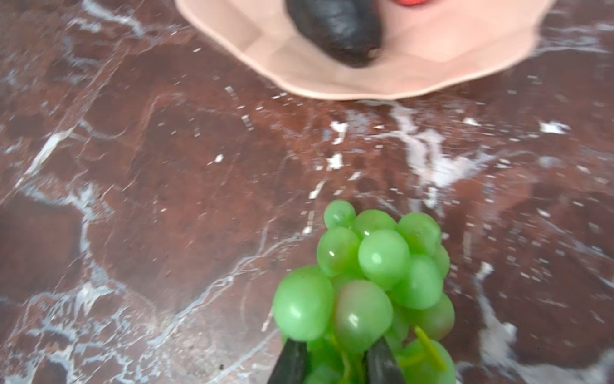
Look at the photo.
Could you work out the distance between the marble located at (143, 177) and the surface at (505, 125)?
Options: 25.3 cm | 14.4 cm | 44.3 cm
25.3 cm
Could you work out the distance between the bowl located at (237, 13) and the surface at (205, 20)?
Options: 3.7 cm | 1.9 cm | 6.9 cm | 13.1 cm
3.7 cm
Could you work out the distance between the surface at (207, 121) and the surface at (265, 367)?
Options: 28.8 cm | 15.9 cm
15.9 cm
